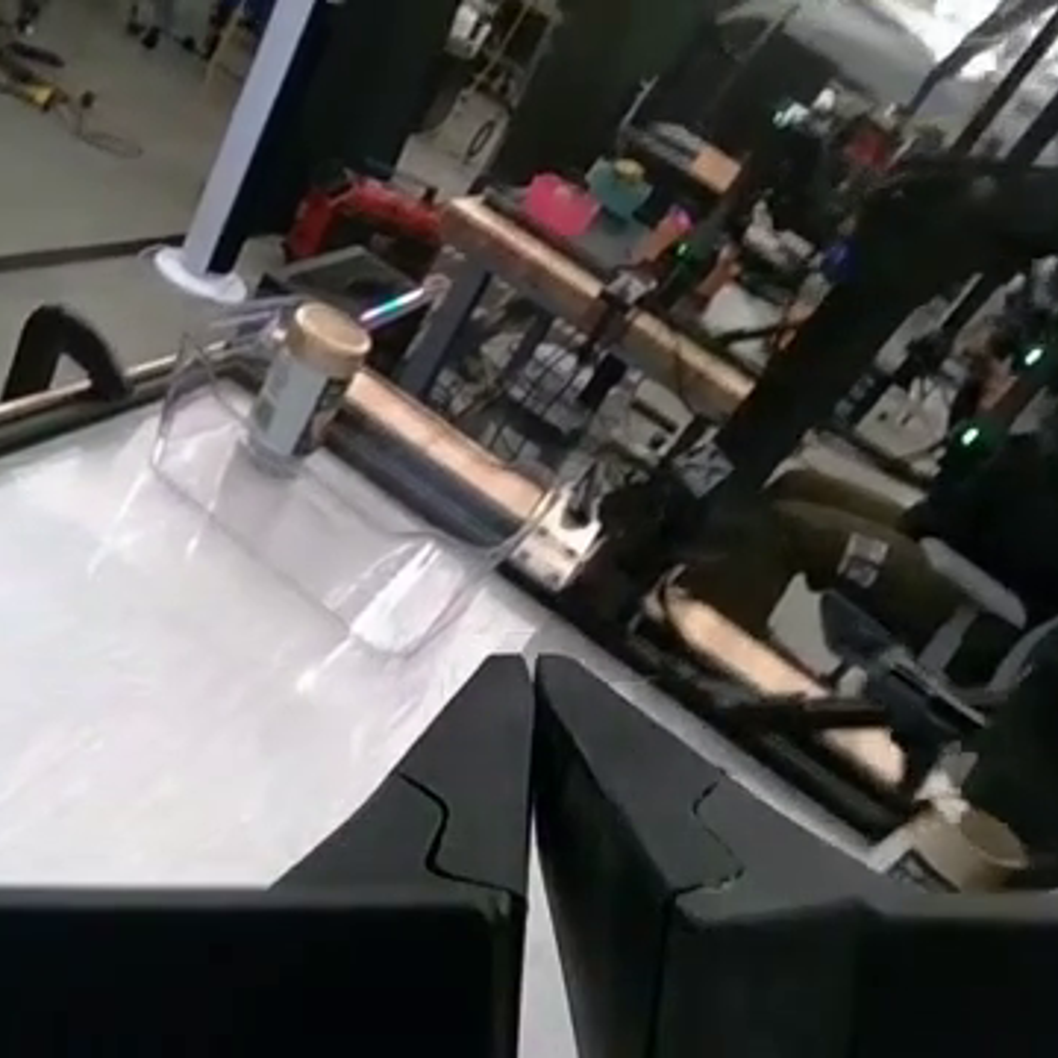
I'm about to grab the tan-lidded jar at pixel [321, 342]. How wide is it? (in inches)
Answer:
2.3in
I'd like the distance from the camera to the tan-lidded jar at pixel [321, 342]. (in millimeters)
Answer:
684mm
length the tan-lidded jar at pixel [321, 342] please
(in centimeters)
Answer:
12.5cm
